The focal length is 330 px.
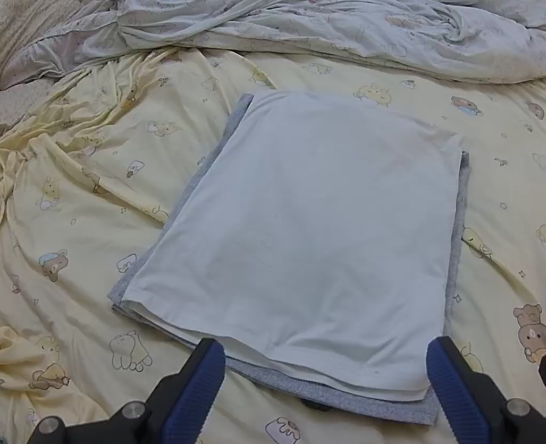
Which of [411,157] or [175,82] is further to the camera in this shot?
[175,82]

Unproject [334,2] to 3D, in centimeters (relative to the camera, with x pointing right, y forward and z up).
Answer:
(10.9, 58.5, 47.6)

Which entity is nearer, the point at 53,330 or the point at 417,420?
the point at 417,420

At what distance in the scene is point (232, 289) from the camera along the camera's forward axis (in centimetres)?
30.5

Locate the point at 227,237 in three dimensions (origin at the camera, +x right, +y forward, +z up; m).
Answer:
(-0.047, 0.337, -0.015)

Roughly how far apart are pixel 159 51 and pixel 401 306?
69.7 centimetres

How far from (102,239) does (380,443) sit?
1.268 ft

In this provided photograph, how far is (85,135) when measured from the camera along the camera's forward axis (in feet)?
1.67

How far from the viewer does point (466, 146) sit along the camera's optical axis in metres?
0.40

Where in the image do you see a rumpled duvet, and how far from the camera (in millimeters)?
(352,2), 582 millimeters

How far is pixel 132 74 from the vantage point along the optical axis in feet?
1.94

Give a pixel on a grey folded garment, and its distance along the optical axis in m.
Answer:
(357, 398), 0.235 m

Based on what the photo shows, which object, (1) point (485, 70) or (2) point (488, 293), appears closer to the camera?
(2) point (488, 293)

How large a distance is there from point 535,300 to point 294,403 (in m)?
0.28

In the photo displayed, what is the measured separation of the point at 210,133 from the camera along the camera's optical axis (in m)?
0.47

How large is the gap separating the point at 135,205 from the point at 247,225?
173 millimetres

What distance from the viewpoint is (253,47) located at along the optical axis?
1.956 feet

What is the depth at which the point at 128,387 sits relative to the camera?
0.892 ft

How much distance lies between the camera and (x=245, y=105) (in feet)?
1.51
